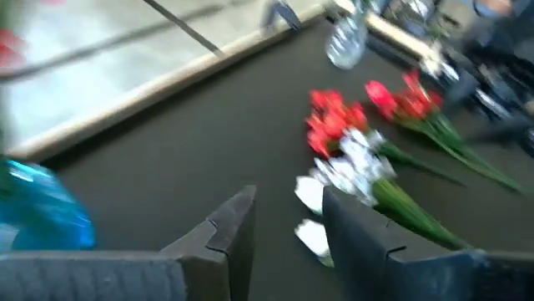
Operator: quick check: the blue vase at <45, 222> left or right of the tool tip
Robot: left
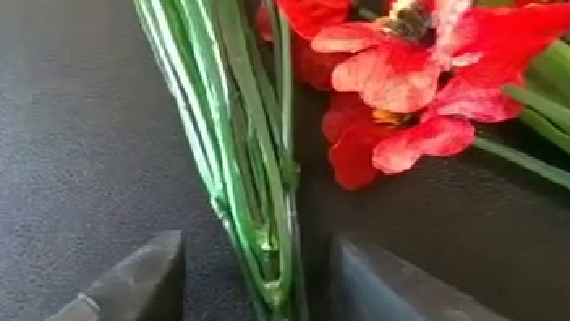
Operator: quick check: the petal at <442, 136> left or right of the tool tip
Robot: right
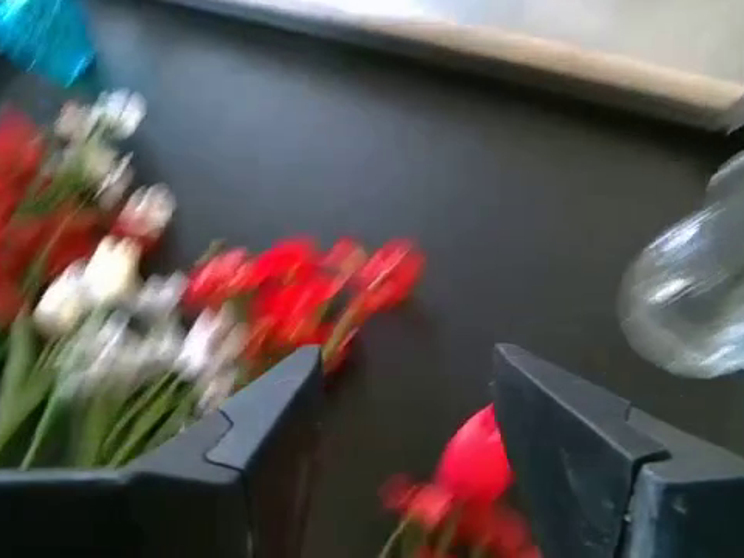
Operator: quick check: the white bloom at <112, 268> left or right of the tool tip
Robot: left
